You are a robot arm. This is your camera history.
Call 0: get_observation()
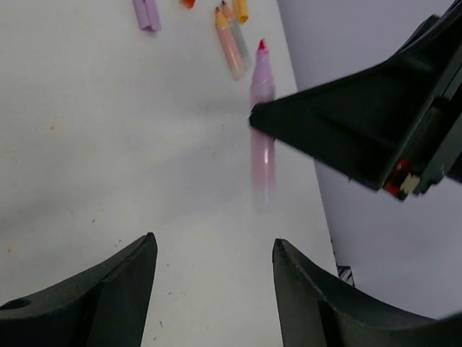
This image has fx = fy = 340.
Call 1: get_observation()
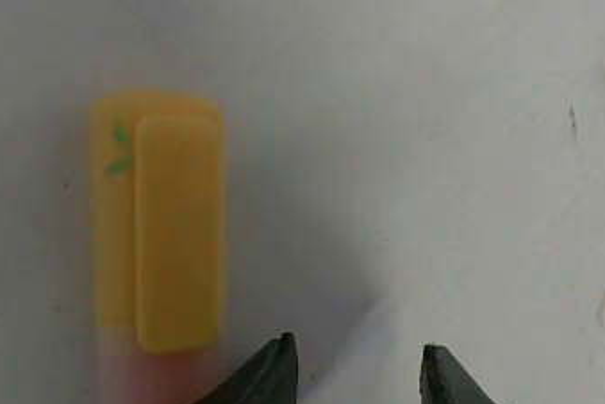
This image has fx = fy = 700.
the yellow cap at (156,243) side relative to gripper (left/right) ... Left.
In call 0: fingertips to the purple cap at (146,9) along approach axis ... 31.9 cm.
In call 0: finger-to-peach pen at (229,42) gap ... 42.5 cm.
